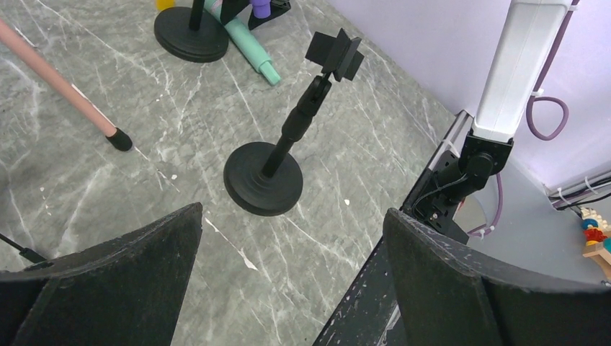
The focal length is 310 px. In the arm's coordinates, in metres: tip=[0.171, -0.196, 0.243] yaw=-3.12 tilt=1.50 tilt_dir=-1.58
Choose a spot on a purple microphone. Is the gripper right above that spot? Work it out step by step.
Purple microphone: at (259, 14)
Spot straight below the gripper: (211, 306)
Gap right in the picture ~ -0.013 m (as if seen from straight overhead; perspective puts the point's pixel right of the landing spot)
Gap up in the picture ~ 0.423 m
Picture right, in the arm's axes = (cos(yaw), sin(yaw)) = (cos(-3.12), sin(-3.12)) = (-1.000, -0.022)
Picture up, in the arm's axes = (-sin(yaw), cos(yaw)) = (0.022, -1.000)
Move = gap right * picture right + gap up * picture up = -0.013 * (-1.000, -0.022) + 0.423 * (0.022, -1.000) = (0.022, -0.423) m
New position = tip + move = (0.171, -0.196) + (0.022, -0.423) = (0.193, -0.619) m
Length of the move = sqrt(0.022**2 + (-0.423)**2) = 0.424 m
Lined up (within 0.02 m)? 0.424 >= 0.02, so no
